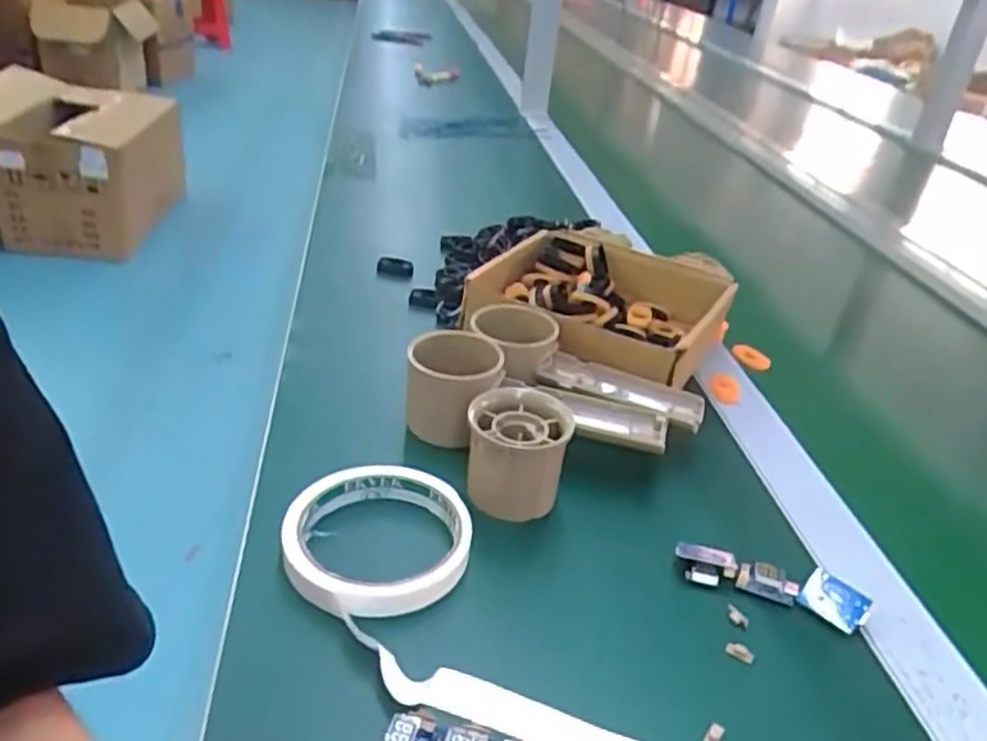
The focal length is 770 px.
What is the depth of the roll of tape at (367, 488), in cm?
38.4
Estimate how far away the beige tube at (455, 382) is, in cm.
47.8
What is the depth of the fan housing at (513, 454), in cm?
43.7
